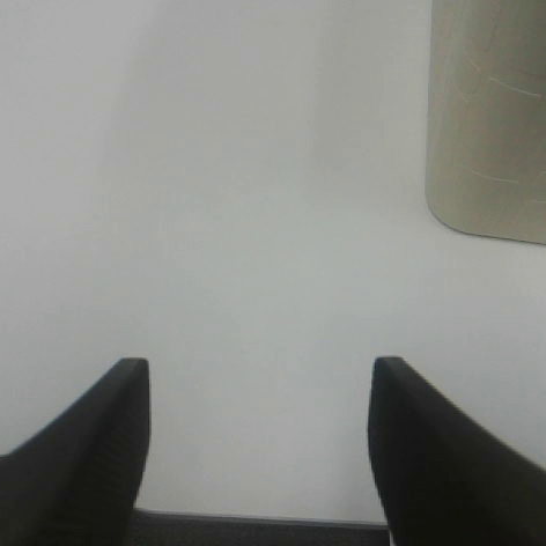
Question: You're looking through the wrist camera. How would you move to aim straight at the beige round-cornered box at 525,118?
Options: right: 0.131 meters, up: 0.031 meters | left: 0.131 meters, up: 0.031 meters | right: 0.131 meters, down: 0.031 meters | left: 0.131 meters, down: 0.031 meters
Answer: right: 0.131 meters, up: 0.031 meters

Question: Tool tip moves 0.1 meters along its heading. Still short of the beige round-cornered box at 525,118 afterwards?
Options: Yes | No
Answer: Yes

